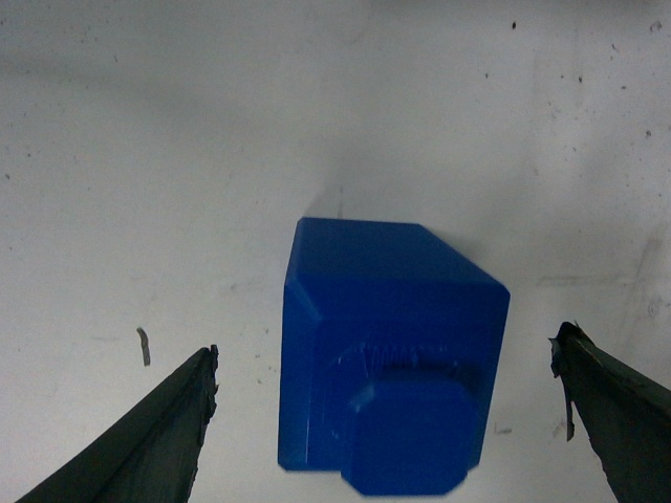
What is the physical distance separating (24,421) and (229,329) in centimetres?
8.9

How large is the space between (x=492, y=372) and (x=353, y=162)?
0.278ft

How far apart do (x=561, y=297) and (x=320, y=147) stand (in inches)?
4.29

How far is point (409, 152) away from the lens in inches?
5.64

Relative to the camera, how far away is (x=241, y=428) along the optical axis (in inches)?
6.58

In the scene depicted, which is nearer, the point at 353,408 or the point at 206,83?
the point at 353,408

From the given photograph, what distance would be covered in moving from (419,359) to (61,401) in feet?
0.492

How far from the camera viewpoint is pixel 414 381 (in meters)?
0.072

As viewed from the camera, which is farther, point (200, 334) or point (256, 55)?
point (200, 334)

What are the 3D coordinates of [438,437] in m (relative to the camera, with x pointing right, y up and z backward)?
(0.018, -0.031, -0.072)

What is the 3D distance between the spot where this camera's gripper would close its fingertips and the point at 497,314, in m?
0.034

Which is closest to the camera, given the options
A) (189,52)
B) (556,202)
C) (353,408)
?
(353,408)

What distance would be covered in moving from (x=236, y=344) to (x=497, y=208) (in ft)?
0.357

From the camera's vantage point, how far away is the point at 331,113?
0.454 feet

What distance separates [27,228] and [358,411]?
5.33 inches

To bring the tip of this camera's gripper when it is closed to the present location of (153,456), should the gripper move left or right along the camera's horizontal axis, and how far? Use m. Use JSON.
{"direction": "left", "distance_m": 0.041}

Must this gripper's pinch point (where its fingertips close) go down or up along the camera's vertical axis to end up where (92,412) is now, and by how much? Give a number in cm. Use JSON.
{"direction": "down", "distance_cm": 3.8}

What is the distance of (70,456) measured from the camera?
164 millimetres

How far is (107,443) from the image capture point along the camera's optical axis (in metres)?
0.072

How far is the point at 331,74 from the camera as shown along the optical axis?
13.5cm

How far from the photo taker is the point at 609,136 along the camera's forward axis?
14.7 cm

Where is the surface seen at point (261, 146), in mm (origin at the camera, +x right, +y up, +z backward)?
(-25, 37, -140)

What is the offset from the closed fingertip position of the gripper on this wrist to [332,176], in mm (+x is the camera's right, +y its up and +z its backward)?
(-9, 50, -43)

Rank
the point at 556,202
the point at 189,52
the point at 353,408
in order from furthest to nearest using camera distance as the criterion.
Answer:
the point at 556,202 > the point at 189,52 > the point at 353,408

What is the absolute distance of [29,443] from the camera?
6.40 inches

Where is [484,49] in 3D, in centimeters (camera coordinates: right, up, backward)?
(4.9, 6.8, -13.7)
